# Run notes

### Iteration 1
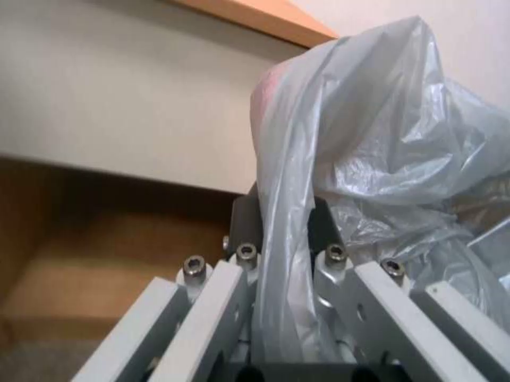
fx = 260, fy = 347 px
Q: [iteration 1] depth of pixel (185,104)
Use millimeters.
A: roughly 266 mm

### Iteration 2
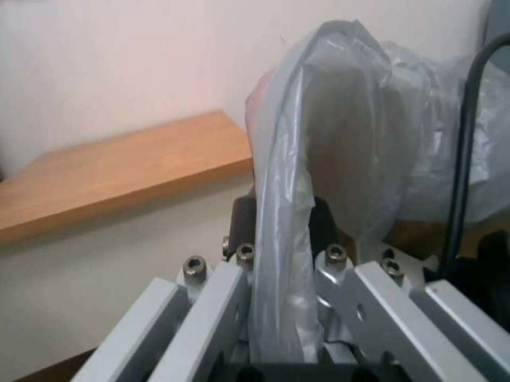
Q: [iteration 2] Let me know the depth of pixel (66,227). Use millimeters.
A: roughly 297 mm
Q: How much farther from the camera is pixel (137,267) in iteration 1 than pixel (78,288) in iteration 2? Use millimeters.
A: 143 mm
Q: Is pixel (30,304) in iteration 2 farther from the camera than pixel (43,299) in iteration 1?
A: no
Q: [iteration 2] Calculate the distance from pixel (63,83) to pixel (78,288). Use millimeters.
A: roughly 377 mm
